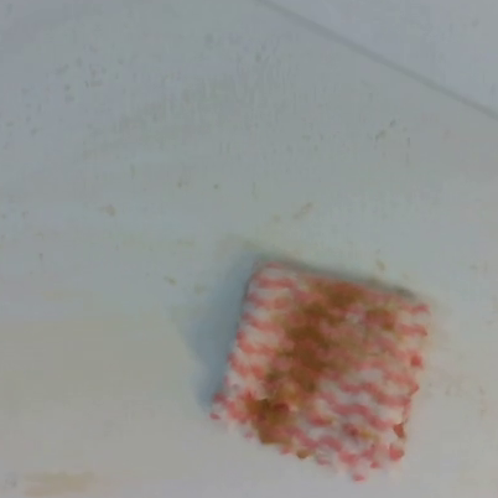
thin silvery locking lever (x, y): not in this picture
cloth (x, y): [323, 364]
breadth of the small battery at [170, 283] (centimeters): no small battery in view
